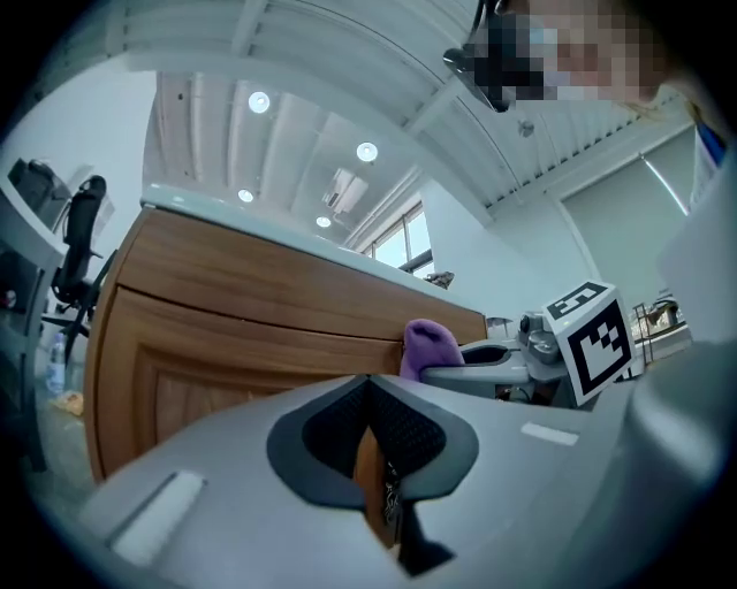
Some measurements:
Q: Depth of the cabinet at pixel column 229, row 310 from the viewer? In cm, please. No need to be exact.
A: The depth is 11 cm.
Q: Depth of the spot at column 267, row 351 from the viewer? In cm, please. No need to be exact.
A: The depth is 12 cm.
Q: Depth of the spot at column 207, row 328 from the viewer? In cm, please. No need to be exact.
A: The depth is 10 cm.
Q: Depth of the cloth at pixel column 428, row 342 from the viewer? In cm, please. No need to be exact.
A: The depth is 17 cm.
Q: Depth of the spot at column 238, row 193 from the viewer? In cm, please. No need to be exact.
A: The depth is 441 cm.
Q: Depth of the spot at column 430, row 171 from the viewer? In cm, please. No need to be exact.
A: The depth is 179 cm.
